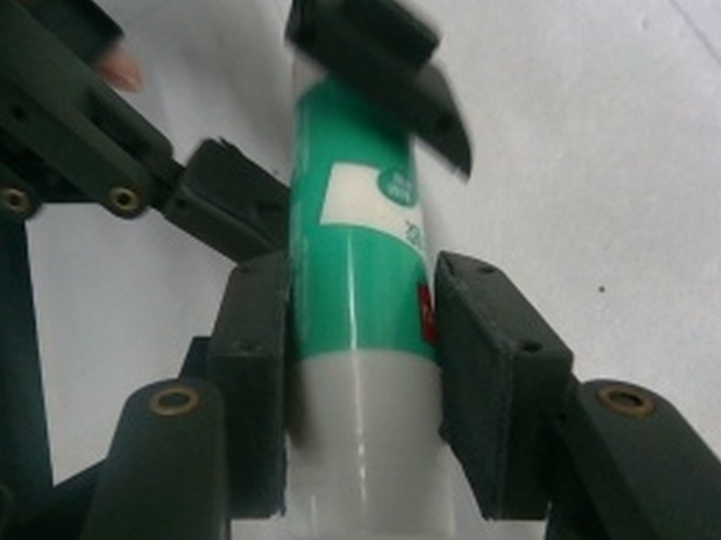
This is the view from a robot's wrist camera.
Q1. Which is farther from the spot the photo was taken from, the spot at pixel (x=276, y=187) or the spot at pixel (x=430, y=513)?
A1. The spot at pixel (x=276, y=187)

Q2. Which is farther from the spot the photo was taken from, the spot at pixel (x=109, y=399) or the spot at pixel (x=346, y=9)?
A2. The spot at pixel (x=109, y=399)

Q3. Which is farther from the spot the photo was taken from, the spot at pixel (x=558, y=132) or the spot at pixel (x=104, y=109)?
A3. The spot at pixel (x=558, y=132)

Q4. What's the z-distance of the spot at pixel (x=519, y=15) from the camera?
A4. 0.167 m

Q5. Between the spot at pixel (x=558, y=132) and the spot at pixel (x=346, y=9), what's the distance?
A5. 0.072 m

